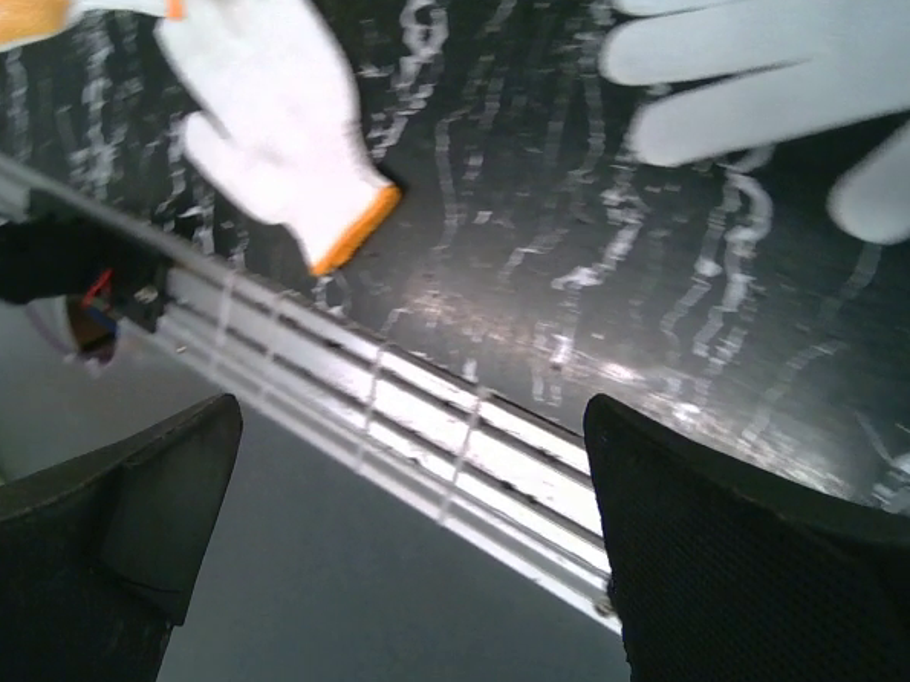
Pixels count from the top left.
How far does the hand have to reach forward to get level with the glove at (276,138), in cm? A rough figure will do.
~25 cm
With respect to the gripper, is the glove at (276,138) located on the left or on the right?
left
